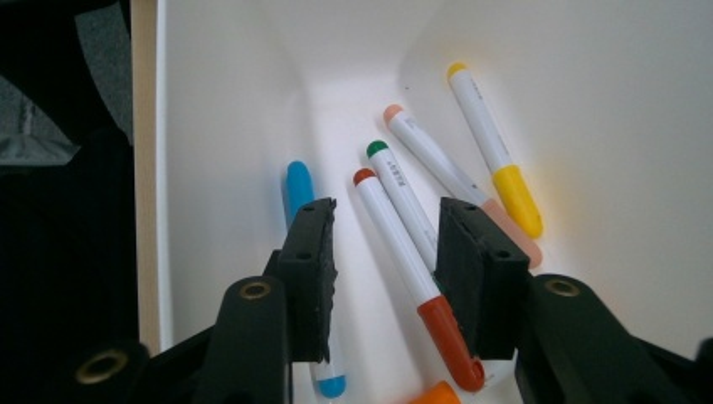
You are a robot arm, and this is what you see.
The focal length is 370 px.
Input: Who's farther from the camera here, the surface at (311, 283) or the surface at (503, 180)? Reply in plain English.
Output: I'd go with the surface at (503, 180).
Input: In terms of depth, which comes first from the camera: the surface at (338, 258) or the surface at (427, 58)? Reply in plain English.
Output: The surface at (338, 258).
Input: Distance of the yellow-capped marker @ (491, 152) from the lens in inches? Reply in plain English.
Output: The yellow-capped marker @ (491, 152) sits about 9.3 inches away.
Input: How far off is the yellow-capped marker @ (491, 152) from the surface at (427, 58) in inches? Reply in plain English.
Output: 3.3 inches or so.
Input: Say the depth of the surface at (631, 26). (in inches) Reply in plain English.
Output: Approximately 6.1 inches.
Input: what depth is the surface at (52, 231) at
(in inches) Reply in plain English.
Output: It's 10.4 inches away.
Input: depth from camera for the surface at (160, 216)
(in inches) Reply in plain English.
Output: Close to 3.0 inches.
